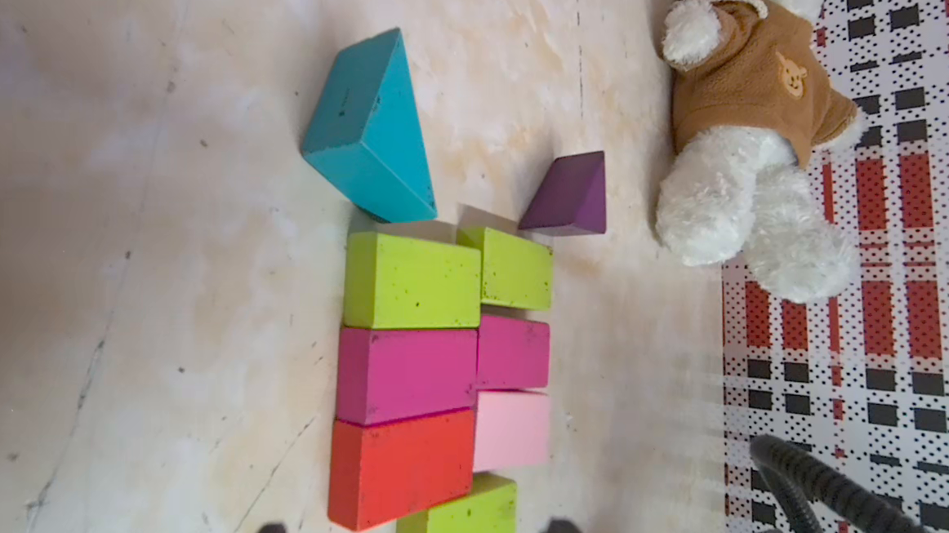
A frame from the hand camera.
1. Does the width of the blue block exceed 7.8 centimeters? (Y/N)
N
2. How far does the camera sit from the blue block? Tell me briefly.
Maybe 15.8 centimeters.
